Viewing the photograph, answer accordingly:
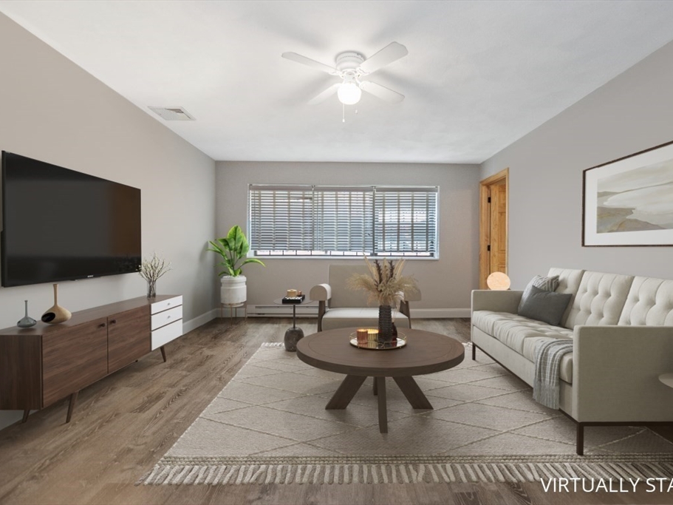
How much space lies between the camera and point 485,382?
3244 millimetres

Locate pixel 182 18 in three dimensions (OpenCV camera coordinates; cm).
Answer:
(-96, -146, 247)

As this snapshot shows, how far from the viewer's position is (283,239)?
21.6 ft

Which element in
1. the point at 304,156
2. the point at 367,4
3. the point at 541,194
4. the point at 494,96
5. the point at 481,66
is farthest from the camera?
the point at 304,156

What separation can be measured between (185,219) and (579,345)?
4.70 m

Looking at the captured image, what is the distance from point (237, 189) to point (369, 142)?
97.9 inches

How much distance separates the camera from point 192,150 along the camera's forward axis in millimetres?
5525

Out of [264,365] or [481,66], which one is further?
[264,365]

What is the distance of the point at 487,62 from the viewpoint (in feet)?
9.64

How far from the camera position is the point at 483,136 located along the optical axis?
486 cm

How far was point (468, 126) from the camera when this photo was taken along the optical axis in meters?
4.48

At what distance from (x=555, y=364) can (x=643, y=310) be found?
79cm

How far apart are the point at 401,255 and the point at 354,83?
3.93m

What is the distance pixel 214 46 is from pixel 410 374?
2571mm

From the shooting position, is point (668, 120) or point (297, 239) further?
point (297, 239)

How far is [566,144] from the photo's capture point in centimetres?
384

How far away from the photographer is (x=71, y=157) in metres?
3.15

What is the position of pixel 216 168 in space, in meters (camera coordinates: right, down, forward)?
(-1.97, -1.38, 6.51)

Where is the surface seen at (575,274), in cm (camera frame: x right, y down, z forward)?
(216, 20, 346)

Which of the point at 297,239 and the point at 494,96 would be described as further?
the point at 297,239

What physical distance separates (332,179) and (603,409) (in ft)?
16.7

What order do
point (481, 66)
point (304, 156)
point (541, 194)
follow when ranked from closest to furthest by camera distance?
point (481, 66) → point (541, 194) → point (304, 156)

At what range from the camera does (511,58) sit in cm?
285
